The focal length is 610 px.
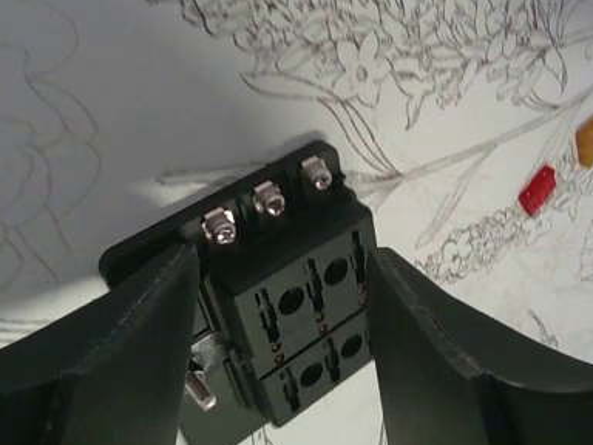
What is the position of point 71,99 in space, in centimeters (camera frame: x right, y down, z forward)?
(-4.8, -2.6, 12.6)

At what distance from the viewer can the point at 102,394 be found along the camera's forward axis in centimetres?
7.7

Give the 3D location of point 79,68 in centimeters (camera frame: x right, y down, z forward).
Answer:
(-4.6, -3.2, 12.4)

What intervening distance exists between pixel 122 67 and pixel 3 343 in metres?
0.070

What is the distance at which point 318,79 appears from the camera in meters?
0.161

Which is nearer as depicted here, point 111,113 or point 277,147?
point 111,113

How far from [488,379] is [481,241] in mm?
180

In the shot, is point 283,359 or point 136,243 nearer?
point 136,243

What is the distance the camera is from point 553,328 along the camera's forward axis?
31.1 cm

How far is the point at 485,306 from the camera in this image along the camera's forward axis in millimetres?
262

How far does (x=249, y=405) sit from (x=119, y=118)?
9.7 cm

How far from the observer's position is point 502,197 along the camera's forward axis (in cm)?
23.5

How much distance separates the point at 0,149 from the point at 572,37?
196 millimetres

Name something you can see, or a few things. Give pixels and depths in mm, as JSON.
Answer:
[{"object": "fuse box", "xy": [288, 309], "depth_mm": 164}]

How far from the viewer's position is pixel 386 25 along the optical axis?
166 mm

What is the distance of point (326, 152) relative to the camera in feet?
0.553

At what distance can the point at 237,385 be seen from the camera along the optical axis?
179 mm

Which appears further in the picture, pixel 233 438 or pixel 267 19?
pixel 233 438
